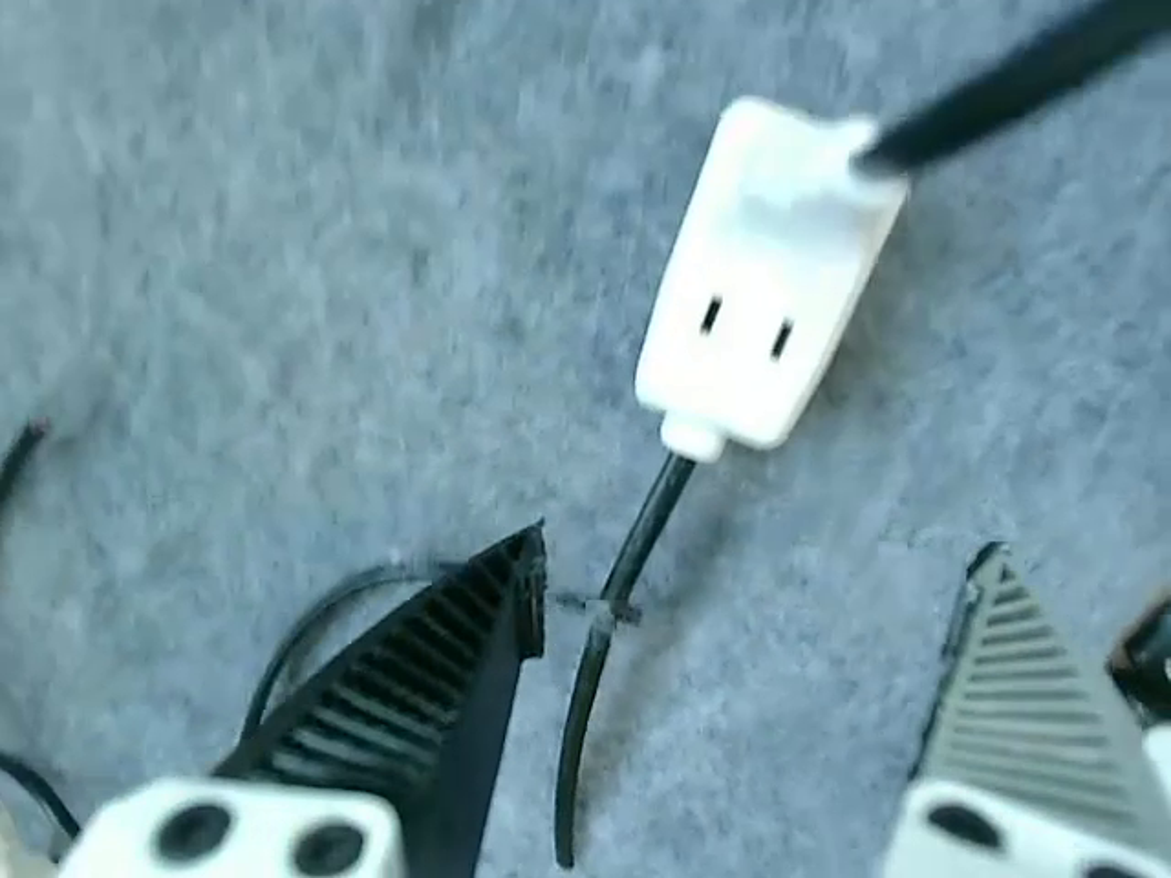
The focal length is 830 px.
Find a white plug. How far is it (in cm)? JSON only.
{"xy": [782, 233], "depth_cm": 12.1}
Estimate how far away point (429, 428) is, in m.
0.169
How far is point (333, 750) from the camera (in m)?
0.086
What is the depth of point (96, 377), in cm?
17.5
